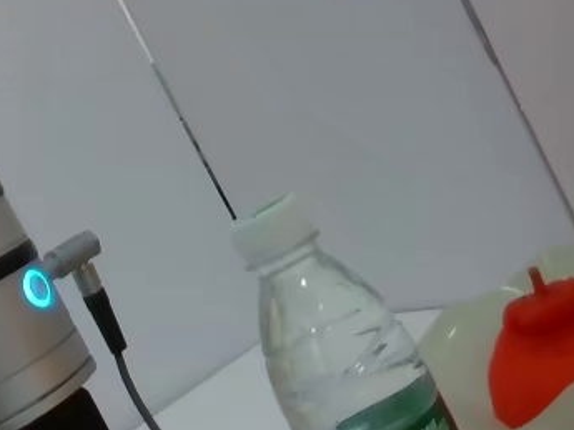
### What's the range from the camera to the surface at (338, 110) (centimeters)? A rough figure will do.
I'd estimate 79 cm.

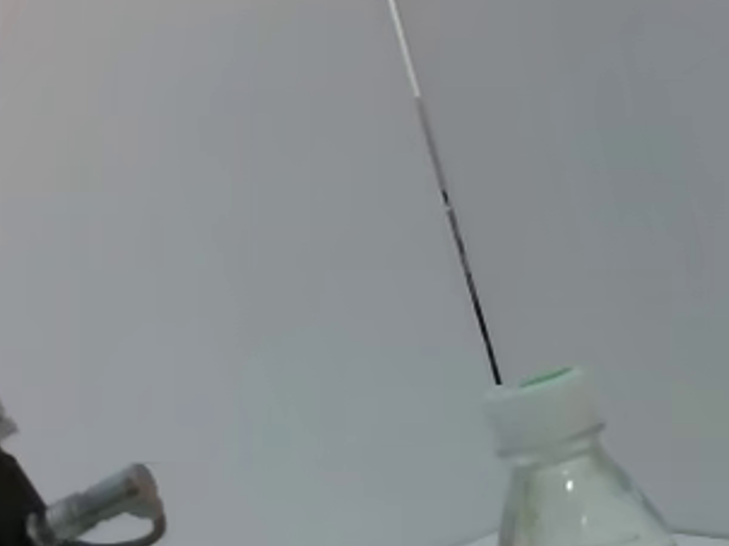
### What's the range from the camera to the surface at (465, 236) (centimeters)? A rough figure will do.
I'd estimate 101 cm.

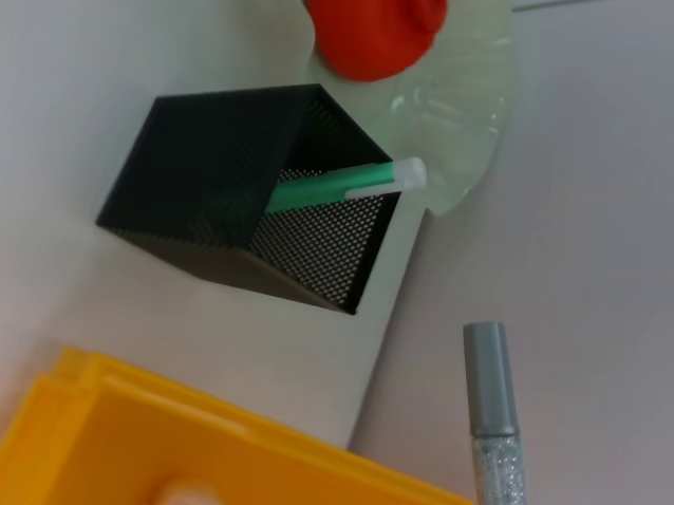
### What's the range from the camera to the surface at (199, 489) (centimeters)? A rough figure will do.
I'd estimate 34 cm.

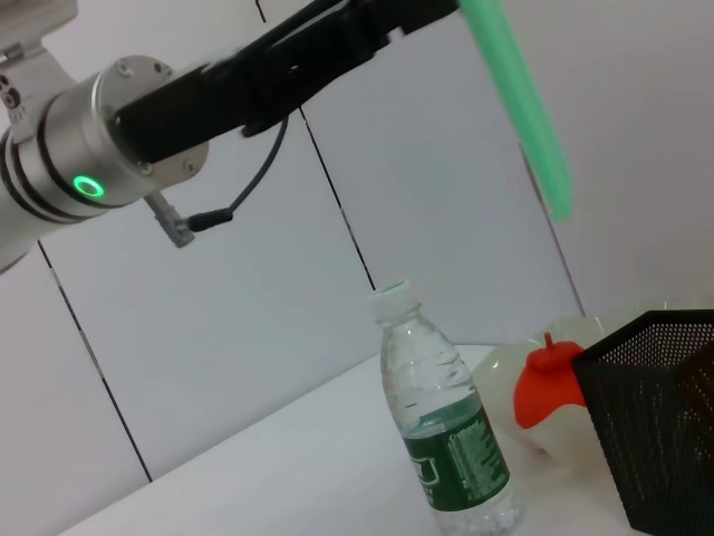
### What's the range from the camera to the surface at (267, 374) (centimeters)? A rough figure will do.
I'd estimate 96 cm.

